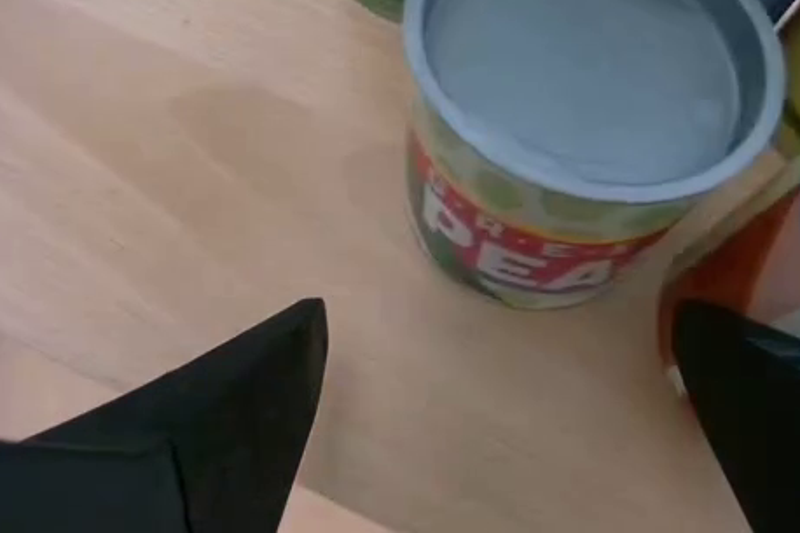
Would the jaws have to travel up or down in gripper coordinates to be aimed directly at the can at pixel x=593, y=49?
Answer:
The gripper should go up.
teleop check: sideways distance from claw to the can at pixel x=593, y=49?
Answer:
Close to 1.3 centimeters right.
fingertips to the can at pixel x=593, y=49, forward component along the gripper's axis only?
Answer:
Around 0.6 centimeters forward.
